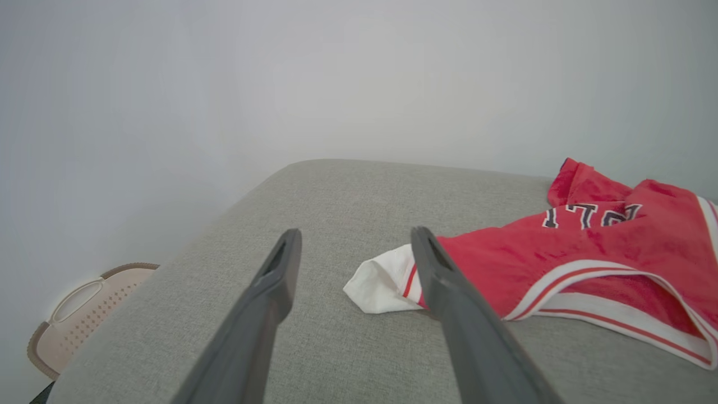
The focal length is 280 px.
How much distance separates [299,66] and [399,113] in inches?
9.70

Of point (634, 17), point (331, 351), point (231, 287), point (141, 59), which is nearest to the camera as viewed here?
point (331, 351)

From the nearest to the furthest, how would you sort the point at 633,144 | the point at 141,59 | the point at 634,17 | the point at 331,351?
the point at 331,351 < the point at 634,17 < the point at 633,144 < the point at 141,59

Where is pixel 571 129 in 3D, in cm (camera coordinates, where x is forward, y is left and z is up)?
(52.8, -42.0, 12.4)

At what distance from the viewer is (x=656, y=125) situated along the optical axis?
0.49 m

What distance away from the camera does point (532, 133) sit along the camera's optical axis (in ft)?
1.81

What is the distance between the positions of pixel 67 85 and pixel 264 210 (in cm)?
48.2

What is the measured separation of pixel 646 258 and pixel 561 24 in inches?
16.65

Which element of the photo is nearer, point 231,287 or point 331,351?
point 331,351

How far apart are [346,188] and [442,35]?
344 mm

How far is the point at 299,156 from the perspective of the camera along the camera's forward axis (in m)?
0.73

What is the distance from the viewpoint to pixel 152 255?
0.71 metres

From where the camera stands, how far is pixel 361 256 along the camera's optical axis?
0.30 meters

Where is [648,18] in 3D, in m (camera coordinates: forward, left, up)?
(0.419, -0.479, 0.287)

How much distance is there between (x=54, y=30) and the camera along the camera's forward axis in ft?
1.53

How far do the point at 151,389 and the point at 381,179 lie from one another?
35.9 cm

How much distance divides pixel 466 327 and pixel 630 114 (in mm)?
668

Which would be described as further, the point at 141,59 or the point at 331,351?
the point at 141,59

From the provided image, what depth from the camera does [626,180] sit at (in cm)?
54.2

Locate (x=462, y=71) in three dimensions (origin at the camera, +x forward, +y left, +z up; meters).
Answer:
(0.530, -0.204, 0.235)

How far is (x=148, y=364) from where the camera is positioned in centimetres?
23.3

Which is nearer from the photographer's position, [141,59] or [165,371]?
[165,371]

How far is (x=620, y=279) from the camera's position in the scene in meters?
0.22
